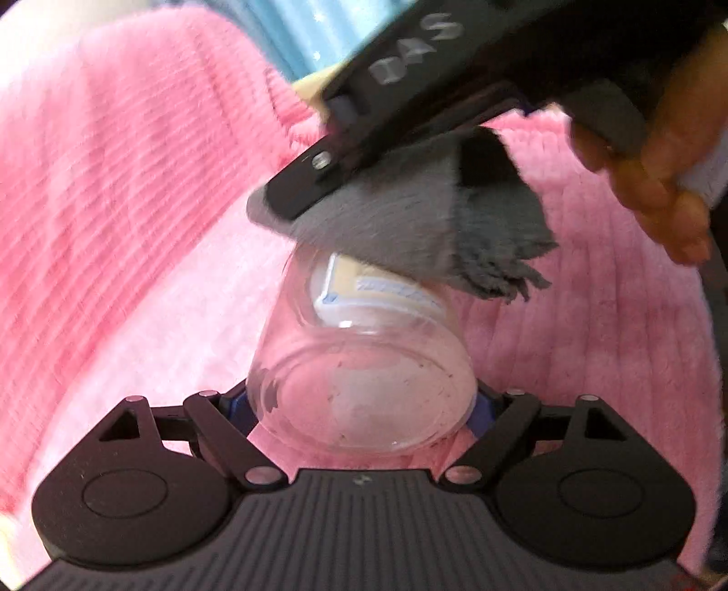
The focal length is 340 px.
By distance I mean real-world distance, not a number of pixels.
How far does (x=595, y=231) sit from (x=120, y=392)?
1.328 feet

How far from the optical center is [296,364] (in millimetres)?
101

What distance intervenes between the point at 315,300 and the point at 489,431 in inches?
2.52

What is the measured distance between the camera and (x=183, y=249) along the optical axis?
42.1cm

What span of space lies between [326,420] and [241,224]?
0.386 m

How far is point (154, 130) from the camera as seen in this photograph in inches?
14.56

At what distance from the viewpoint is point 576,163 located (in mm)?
252

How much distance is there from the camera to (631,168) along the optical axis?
7.5cm

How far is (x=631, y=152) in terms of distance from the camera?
0.071 m

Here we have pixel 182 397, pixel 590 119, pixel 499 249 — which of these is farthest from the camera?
pixel 182 397

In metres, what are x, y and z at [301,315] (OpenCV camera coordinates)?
(-0.020, 0.005, 0.104)

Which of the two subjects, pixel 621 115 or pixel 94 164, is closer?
pixel 621 115

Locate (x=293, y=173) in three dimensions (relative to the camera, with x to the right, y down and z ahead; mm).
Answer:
(-28, -48, 123)

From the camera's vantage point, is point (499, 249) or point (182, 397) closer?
point (499, 249)

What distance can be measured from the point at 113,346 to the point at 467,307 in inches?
14.78

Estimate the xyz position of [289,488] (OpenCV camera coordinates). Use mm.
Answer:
(-15, 37, 57)

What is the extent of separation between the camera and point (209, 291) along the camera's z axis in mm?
320

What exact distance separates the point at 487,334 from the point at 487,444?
0.329 feet

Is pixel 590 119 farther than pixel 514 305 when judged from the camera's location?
No

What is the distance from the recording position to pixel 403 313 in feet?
0.329

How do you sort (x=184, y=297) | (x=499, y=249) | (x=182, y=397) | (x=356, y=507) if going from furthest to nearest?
1. (x=184, y=297)
2. (x=182, y=397)
3. (x=499, y=249)
4. (x=356, y=507)

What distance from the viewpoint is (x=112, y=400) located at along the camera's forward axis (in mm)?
241

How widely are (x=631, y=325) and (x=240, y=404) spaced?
0.575 feet
